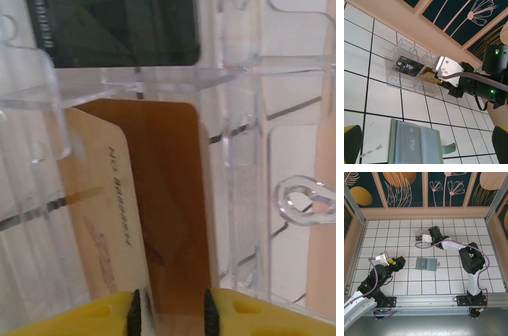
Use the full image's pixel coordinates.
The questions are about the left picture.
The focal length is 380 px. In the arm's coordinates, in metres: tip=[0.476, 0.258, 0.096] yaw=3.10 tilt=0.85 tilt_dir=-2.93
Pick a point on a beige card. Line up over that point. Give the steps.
Beige card: pixel (101, 214)
Spot straight below the gripper: (116, 280)
Gap right in the image ≈ 0.003 m
Gap up in the image ≈ 0.016 m
Image right, in the arm's axes = (cos(yaw), sin(yaw)) = (cos(3.10), sin(3.10)) = (-0.999, 0.042)
Image up, in the arm's axes = (-sin(yaw), cos(yaw)) = (-0.042, -0.999)
Move = gap right × image right + gap up × image up = 0.003 × (-0.999, 0.042) + 0.016 × (-0.042, -0.999) = (-0.004, -0.016) m
Goal = tip + move = (0.476, 0.258) + (-0.004, -0.016) = (0.472, 0.242) m
Length of the move = √((-0.004)² + (-0.016)²) = 0.016 m
Already lined up (within 0.02 m)? 0.016 < 0.02, so yes
